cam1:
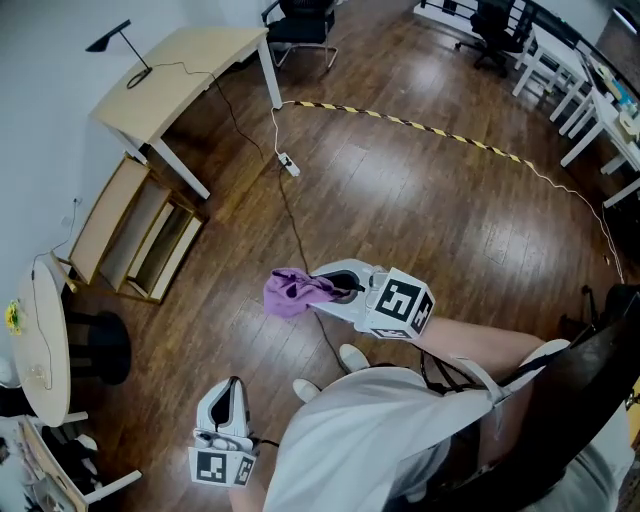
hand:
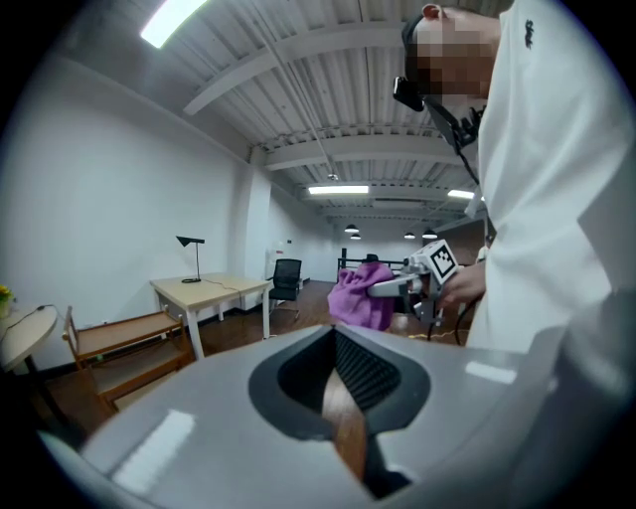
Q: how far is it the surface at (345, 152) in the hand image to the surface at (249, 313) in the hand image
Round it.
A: about 9 feet
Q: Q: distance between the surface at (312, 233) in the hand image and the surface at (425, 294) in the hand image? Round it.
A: about 16 feet
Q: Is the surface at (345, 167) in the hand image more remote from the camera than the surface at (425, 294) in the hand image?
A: yes
